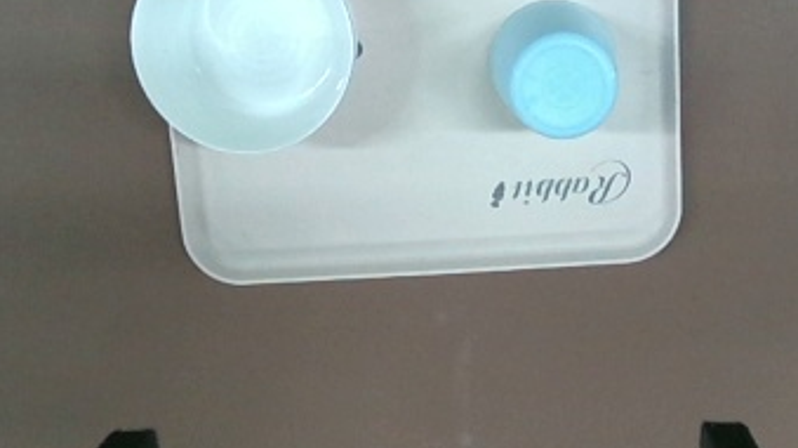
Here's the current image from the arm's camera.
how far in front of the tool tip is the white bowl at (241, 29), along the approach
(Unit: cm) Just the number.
37.1
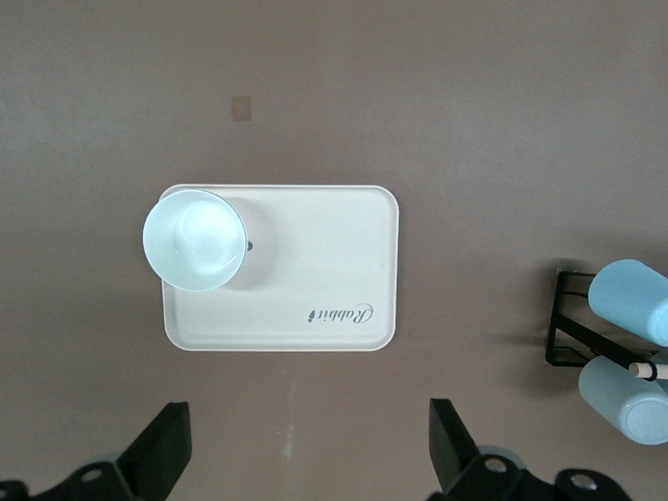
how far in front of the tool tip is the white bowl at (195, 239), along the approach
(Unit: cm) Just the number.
35.1
